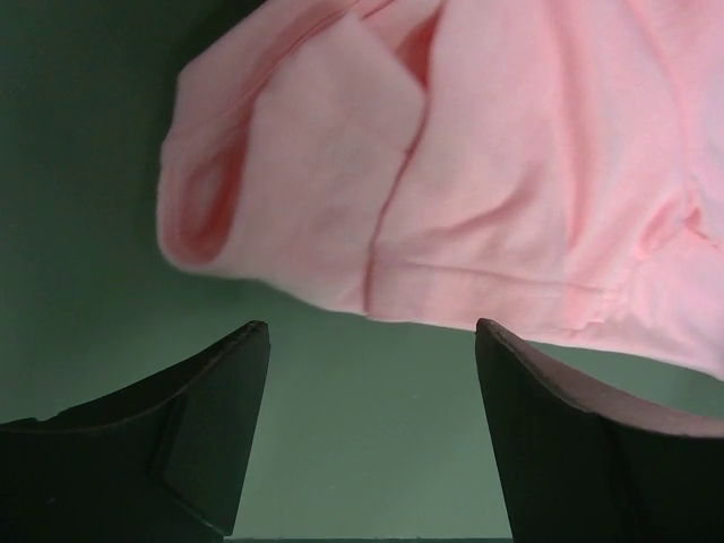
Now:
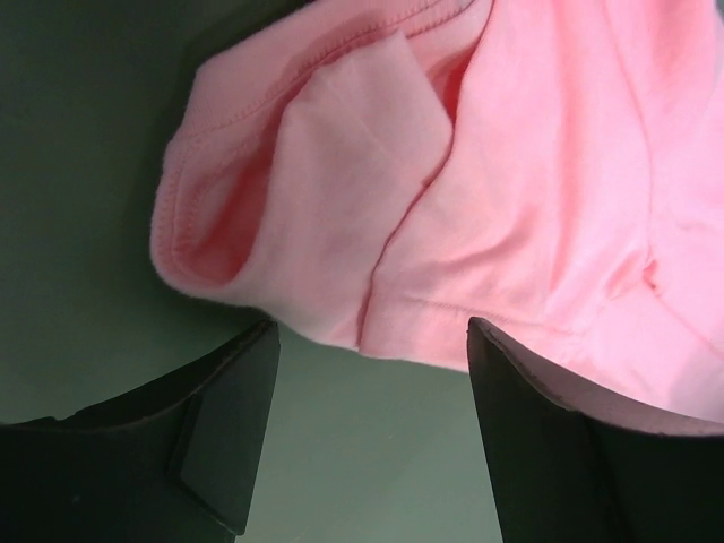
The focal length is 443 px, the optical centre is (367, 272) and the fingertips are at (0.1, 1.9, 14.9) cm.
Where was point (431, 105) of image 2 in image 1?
[399, 78]
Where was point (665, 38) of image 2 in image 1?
out of view
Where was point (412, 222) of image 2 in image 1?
[403, 191]
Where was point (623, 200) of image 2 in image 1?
[647, 147]
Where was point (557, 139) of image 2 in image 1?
[556, 91]
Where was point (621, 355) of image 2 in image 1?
[673, 311]
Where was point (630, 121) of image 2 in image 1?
[644, 62]
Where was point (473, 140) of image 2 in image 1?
[452, 105]
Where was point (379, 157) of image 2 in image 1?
[353, 134]
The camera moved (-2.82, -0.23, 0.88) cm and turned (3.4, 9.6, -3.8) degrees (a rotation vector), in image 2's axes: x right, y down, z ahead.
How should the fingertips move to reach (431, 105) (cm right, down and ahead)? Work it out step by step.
In image 1: (399, 78)
Lens distortion: small
With the camera's turn undone = (399, 78) rotated by (-3.4, -9.6, 3.8) degrees = (336, 109)
Parallax in x = 336 - 431 = -95 px
Pixels from centre = 336 - 367 = -31 px
Depth = (focal length * move right - pixels from centre * move ahead) / parallax = (443 * (-2.82) - (-31) * 0.88) / (-95) = (-1249.26 - (-27.28)) / (-95) = -1221.98 / (-95) = 12.9 cm
Right of the camera = (x - centre x) * depth / focal length = (431 - 367) * 12.9 / 443 = 1.9 cm
Down from the camera = (y - centre y) * depth / focal length = (105 - 272) * 12.9 / 443 = -4.9 cm
From the fingertips = (right, down, depth) - fingertips = (1.9, -4.9, 12.9) - (0.1, 1.9, 14.9) = (1.8, -6.8, -2.0) cm
Between the fingers? no
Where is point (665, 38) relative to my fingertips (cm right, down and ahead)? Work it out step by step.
In image 1: out of view, so can't triangulate
Estimated depth ≈ 18.2 cm
Right of the camera ≈ 12.4 cm
Down from the camera ≈ -9.7 cm
From the fingertips = (right, down, depth) - fingertips = (12.4, -9.7, 18.2) - (0.1, 1.9, 14.9) = (12.3, -11.6, 3.3) cm
Between the fingers? no
